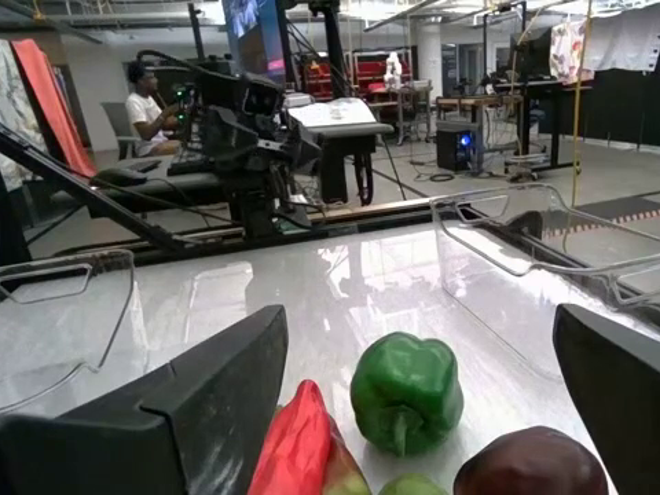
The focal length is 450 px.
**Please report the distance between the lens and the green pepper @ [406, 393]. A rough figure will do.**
Roughly 28 centimeters

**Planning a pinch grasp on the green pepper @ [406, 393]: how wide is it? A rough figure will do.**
Roughly 7 centimeters

